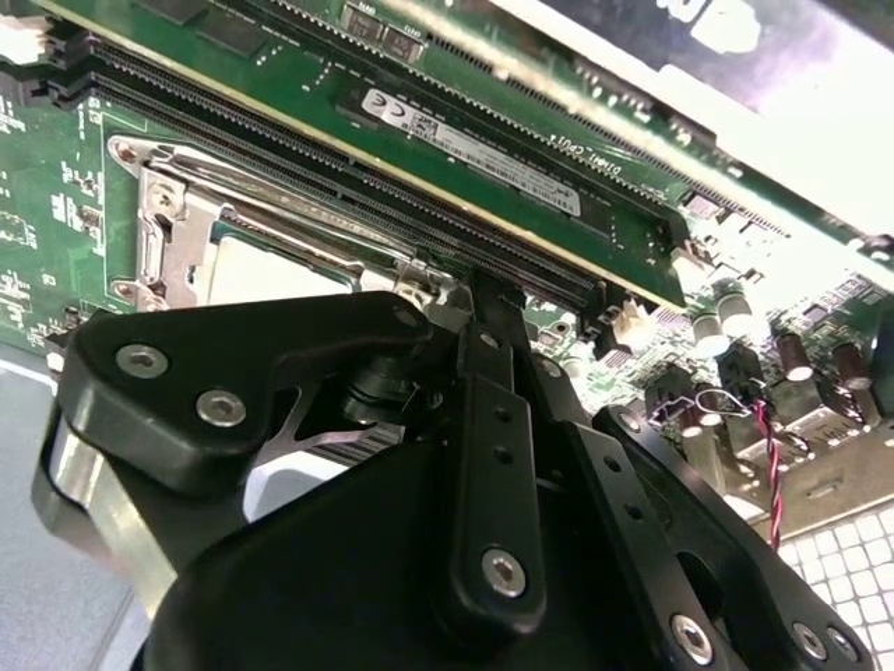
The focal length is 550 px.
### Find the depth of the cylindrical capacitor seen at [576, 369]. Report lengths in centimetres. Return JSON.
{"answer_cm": 17.1}

